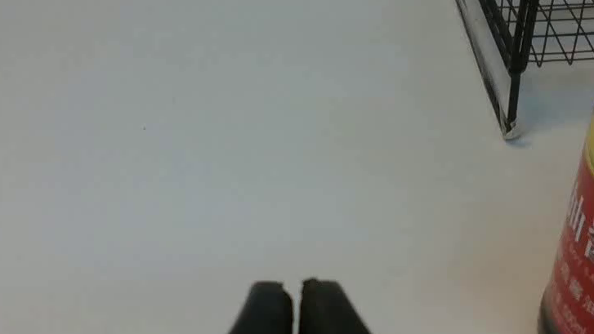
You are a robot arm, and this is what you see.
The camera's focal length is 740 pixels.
### Work out which of the surface at (526, 301) and the surface at (556, 108) is closer to the camera.
The surface at (526, 301)

### What is the distance between the camera and the surface at (272, 85)?
39.1 centimetres

### Hey, which is nearer the camera, the surface at (487, 327) or the surface at (176, 229)?
The surface at (487, 327)

### Which of these two is further from the camera: the surface at (586, 315), the surface at (509, 277)?
The surface at (509, 277)

